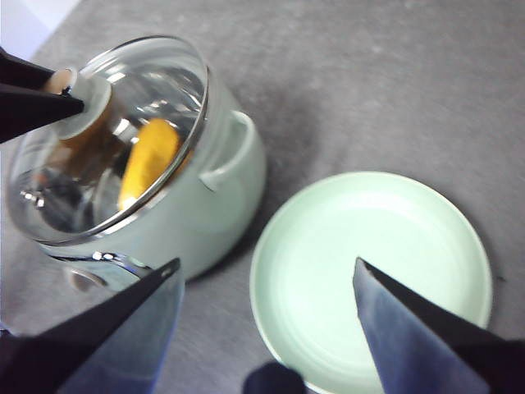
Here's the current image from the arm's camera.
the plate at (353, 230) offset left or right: Right 3.3 in.
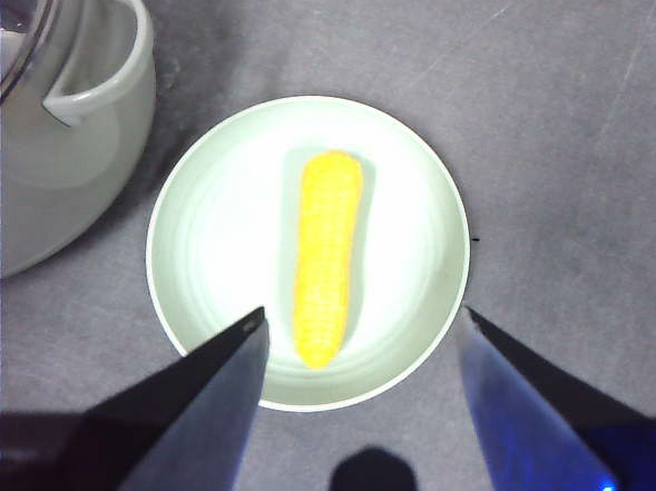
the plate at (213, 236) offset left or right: Left 4.0 in.
